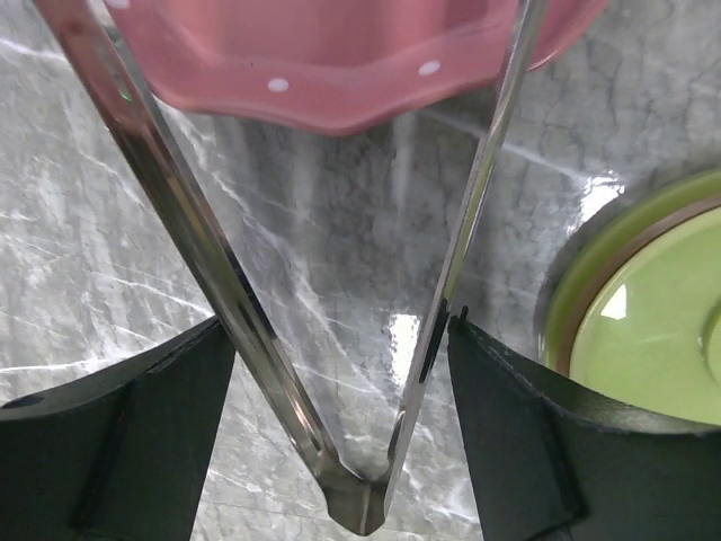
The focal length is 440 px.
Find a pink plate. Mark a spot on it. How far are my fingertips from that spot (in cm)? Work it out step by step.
Where the fingertips would meet: pixel (341, 325), depth ≈ 14.9 cm
Pink plate: pixel (327, 67), depth ≈ 12.3 cm
Ahead = object depth - fingertip depth = 12.3 - 14.9 = -2.6 cm
Right of the fingertips ≈ -0.3 cm
Down from the fingertips ≈ -7.5 cm
Distance = sqrt(ahead^2 + right^2 + down^2) = sqrt((-2.6)^2 + (-0.3)^2 + (-7.5)^2) = 7.9 cm
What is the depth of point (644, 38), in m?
0.116
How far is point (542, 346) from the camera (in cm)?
15.4
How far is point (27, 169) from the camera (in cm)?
16.6
